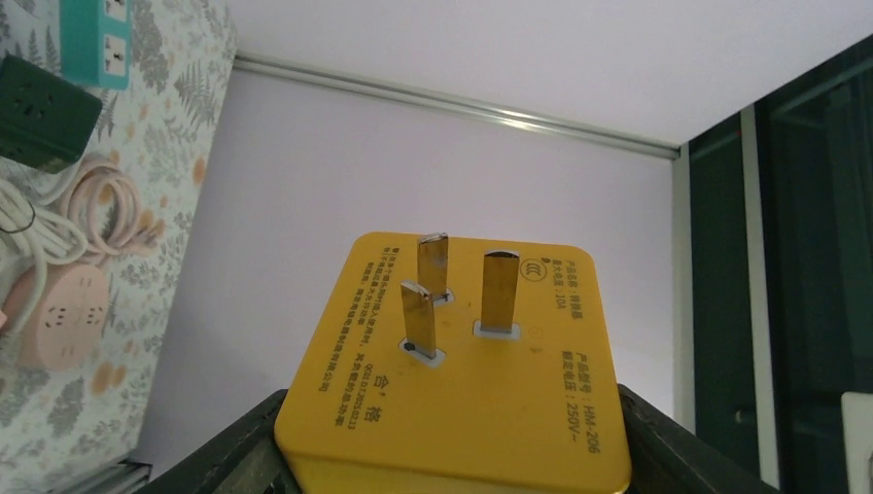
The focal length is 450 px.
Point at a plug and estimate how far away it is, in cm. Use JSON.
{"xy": [463, 402], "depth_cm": 7.7}
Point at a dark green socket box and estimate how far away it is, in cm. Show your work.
Pixel: (41, 99)
Endpoints: (17, 162), (55, 76)
Apparent size = √((55 − 17)² + (162 − 76)²) = 94 px
True size ≈ 6.8 cm
Distance = focal length × true size / apparent size = 450 × 6.8 / 94 = 32.6 cm
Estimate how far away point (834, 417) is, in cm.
175.8
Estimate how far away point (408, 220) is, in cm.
86.0
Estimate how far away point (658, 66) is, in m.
0.75
